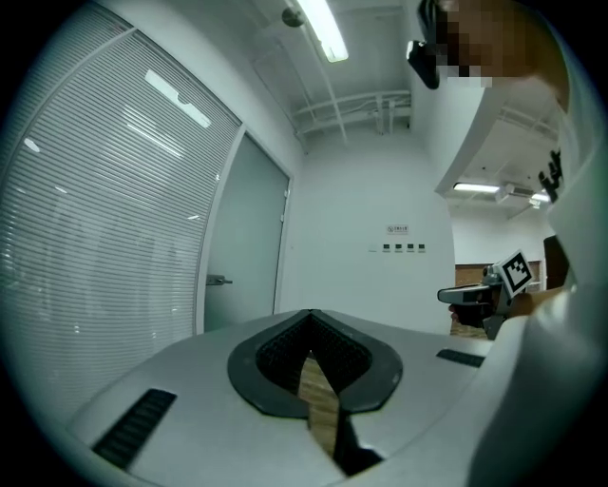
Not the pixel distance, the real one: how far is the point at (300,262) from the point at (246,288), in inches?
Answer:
30 inches
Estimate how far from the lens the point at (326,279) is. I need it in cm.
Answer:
161 centimeters
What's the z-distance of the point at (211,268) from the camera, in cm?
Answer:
90 centimeters
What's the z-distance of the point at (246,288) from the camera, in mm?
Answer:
1197 millimeters
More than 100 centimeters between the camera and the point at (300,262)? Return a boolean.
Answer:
true
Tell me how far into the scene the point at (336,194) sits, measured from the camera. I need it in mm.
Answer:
1813 millimeters
